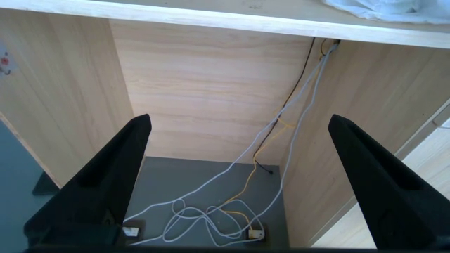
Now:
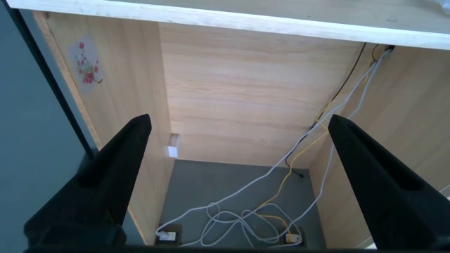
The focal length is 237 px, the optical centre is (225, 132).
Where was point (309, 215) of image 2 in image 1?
[274, 211]
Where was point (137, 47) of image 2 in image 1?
[74, 41]
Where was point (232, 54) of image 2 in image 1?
[185, 50]
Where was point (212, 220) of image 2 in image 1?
[176, 216]
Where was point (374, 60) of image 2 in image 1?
[323, 55]
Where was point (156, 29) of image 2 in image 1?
[106, 25]
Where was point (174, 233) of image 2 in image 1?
[136, 229]
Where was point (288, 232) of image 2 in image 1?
[250, 227]
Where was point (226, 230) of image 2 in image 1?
[189, 225]
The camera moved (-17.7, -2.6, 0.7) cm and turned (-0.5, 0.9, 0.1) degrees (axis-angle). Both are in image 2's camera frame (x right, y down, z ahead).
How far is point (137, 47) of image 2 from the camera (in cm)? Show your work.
Match in image 1: (74, 41)
Lens distortion: small
With the camera's turn undone = (74, 41) rotated by (0.5, -0.9, -0.1) degrees = (68, 38)
Parallax in x = 68 − 137 = -69 px
Pixels from centre = 68 − 225 = -157 px
Depth = (focal length × move right − pixels from centre × move ahead) / parallax = (237 × (-17.7) − (-157) × 0.7) / (-69) = (-4194.9 − (-109.9)) / (-69) = -4085 / (-69) = 59.2 cm
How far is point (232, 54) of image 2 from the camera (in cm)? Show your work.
Match in image 1: (185, 50)
Lens distortion: small
With the camera's turn undone = (185, 50) rotated by (0.5, -0.9, -0.1) degrees = (181, 48)
Parallax in x = 181 − 232 = -51 px
Pixels from centre = 181 − 225 = -44 px
Depth = (focal length × move right − pixels from centre × move ahead) / parallax = (237 × (-17.7) − (-44) × 0.7) / (-51) = (-4194.9 − (-30.8)) / (-51) = -4164.1 / (-51) = 81.6 cm
